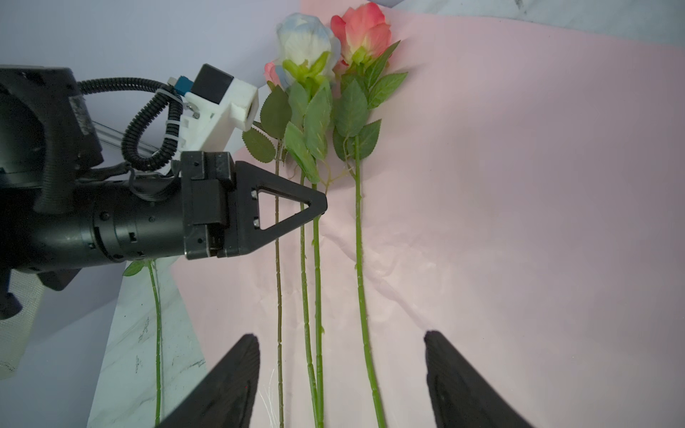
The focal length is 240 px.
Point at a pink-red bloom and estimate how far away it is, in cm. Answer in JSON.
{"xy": [362, 29], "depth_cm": 26.0}
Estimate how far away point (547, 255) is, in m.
0.177
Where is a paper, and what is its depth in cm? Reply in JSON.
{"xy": [524, 173], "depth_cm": 19.7}
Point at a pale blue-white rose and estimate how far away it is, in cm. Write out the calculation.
Pixel: (305, 37)
Endpoints: (277, 34), (340, 52)
Apparent span = sqrt((340 - 277)**2 + (52 - 34)**2) = 66 px
Physical span ~ 6.3 cm
Depth = focal length * physical span / apparent span = 240 * 6.3 / 66 = 22.9 cm
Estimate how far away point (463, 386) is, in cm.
6.6
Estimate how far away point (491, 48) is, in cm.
23.6
